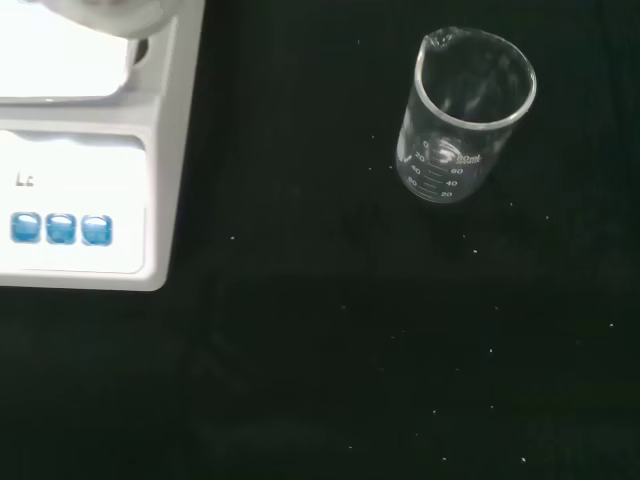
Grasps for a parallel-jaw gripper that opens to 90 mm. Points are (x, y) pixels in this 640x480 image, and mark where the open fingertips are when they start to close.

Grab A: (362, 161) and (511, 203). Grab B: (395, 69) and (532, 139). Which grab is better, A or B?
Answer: B

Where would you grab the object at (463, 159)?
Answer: [[383, 83], [535, 140]]

